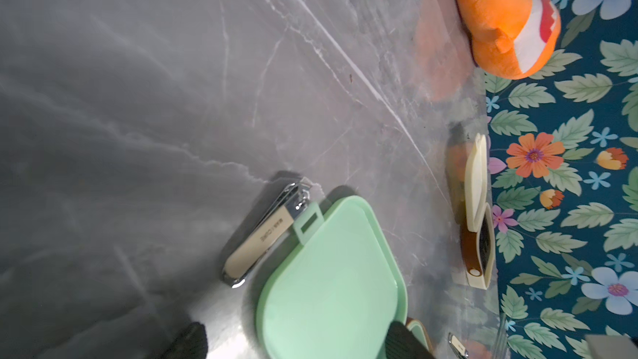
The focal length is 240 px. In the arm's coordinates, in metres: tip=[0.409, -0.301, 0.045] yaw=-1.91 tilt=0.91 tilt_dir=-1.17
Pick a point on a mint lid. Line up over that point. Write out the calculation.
Mint lid: at (326, 277)
Spot straight below the gripper: (262, 315)
Gap right in the image: about 0.044 m
Gap up in the image: about 0.009 m
Image right, in the arm's axes = (cos(yaw), sin(yaw)) = (cos(-1.91), sin(-1.91)) = (-0.333, -0.943)
Image up, in the arm's axes = (-sin(yaw), cos(yaw)) = (0.943, -0.333)
Move = gap right * image right + gap up * image up = 0.044 * (-0.333, -0.943) + 0.009 * (0.943, -0.333) = (-0.006, -0.044) m
Target = tip + move = (0.409, -0.301) + (-0.006, -0.044) = (0.403, -0.345) m
Length of the move = sqrt((-0.006)^2 + (-0.044)^2) = 0.044 m
Lined up already (within 0.02 m)? 0.044 >= 0.02, so no
